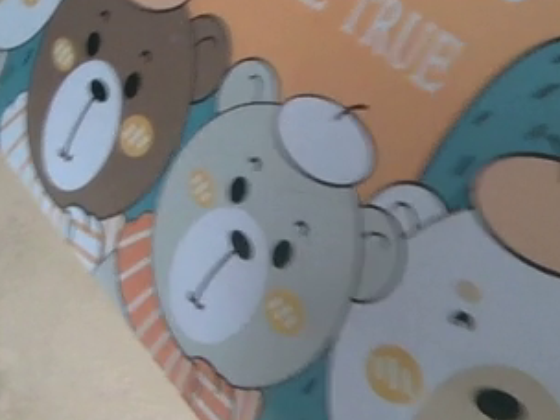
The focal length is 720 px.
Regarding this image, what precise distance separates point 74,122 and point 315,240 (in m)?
0.065

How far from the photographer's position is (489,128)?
0.086 metres

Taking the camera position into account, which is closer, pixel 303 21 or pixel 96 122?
pixel 303 21

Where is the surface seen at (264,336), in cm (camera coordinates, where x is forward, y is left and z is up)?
(10.7, 0.2, -1.9)

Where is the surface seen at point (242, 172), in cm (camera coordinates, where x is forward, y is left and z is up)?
(11.3, 0.6, 0.6)

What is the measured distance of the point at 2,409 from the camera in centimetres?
29.3

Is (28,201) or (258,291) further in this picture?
(28,201)

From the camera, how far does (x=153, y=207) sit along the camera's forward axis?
0.415 feet

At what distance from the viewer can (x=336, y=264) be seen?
100 millimetres

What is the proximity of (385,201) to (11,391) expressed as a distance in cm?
23.8

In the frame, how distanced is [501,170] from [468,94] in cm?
1.1

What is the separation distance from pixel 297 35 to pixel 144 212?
0.139 ft

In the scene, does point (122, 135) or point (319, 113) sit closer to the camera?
point (319, 113)

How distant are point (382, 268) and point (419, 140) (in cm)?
1.7

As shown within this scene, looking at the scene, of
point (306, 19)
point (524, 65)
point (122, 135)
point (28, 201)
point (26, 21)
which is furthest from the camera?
point (28, 201)

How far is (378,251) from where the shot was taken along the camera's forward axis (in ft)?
0.312

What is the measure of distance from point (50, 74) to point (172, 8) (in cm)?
3.7

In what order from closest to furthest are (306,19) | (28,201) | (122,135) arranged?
(306,19), (122,135), (28,201)

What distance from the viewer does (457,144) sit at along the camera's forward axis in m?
0.089

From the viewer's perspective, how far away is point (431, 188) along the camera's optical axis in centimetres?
9.1

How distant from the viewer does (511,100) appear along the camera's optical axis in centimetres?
8.5

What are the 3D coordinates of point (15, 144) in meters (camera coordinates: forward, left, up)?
(0.158, 0.055, 0.014)

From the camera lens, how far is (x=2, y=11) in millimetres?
166
